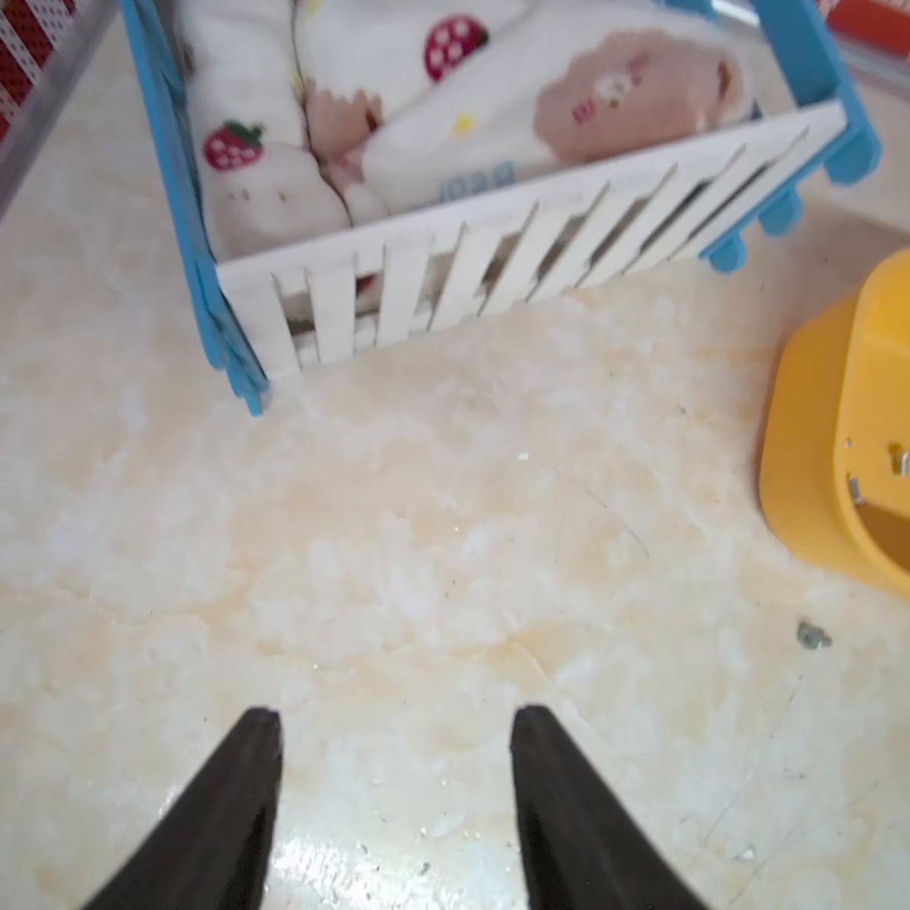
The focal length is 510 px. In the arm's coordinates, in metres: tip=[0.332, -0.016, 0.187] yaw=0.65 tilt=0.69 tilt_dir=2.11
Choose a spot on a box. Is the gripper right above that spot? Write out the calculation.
Box: pixel (804, 410)
Where the gripper would land: (358, 628)
Error right in the image ~ 0.226 m
Error up in the image ~ 0.104 m
Image right, in the arm's axes = (cos(yaw), sin(yaw)) = (cos(0.65), sin(0.65)) = (0.796, 0.605)
Image up, in the arm's axes = (-sin(yaw), cos(yaw)) = (-0.605, 0.796)
Move = error right * image right + error up * image up = 0.226 * (0.796, 0.605) + 0.104 * (-0.605, 0.796) = (0.117, 0.220) m
Target = tip + move = (0.332, -0.016) + (0.117, 0.220) = (0.449, 0.204) m
Distance to move = sqrt(0.117**2 + 0.220**2) = 0.249 m
Lined up (within 0.02 m)? 0.249 >= 0.02, so no
